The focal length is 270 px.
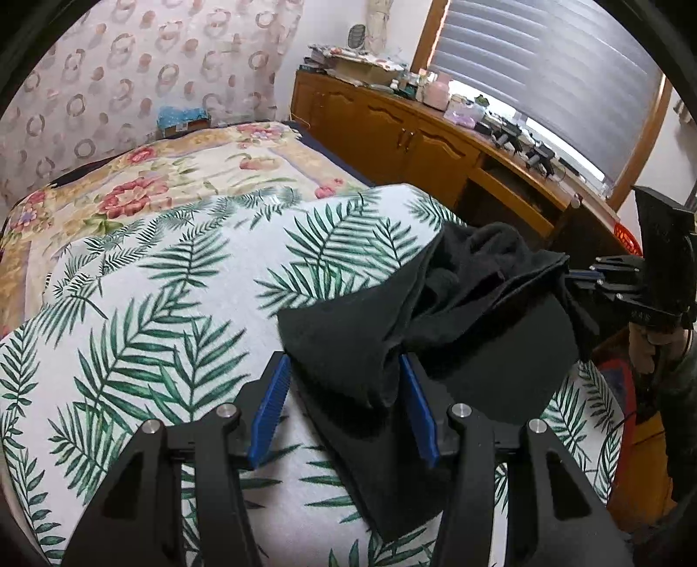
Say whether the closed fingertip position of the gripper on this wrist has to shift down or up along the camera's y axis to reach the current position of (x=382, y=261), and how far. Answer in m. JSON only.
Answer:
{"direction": "up", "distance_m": 0.060}

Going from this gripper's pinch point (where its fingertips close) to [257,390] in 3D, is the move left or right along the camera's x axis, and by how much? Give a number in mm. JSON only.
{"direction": "left", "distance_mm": 32}

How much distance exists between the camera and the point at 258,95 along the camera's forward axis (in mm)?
1425

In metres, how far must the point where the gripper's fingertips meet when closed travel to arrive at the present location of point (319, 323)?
0.03

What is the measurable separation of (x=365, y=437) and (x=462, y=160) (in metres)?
1.22

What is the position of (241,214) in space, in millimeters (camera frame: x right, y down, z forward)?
(-258, -185, 608)

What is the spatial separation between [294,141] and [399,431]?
1.17 m

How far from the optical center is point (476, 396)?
12.9cm

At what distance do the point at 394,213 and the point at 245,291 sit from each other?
185 millimetres

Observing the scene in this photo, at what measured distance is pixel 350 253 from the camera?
0.750 ft

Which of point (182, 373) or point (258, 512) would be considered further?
point (182, 373)

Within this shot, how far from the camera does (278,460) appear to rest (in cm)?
11.8

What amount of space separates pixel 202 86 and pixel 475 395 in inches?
76.64

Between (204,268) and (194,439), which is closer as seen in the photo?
(194,439)

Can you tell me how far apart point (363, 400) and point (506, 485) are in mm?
129

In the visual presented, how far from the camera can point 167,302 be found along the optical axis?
0.16m

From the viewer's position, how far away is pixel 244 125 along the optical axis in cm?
102.5

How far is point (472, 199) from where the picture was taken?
1.21 meters

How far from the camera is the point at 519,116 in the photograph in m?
1.03

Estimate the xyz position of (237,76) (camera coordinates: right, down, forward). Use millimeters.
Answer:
(-710, -1391, 1228)

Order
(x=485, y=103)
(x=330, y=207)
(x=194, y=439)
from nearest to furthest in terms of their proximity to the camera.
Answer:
(x=194, y=439), (x=330, y=207), (x=485, y=103)

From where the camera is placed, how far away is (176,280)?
169 mm

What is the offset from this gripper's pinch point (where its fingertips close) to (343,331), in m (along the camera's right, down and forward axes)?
(-0.001, -0.013, 0.007)

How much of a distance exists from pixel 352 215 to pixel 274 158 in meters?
0.78

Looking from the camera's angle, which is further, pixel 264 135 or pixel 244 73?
pixel 244 73

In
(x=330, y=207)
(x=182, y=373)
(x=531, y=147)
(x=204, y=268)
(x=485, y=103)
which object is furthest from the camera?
(x=485, y=103)

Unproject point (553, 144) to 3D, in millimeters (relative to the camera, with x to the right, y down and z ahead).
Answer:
(1110, -775, 941)
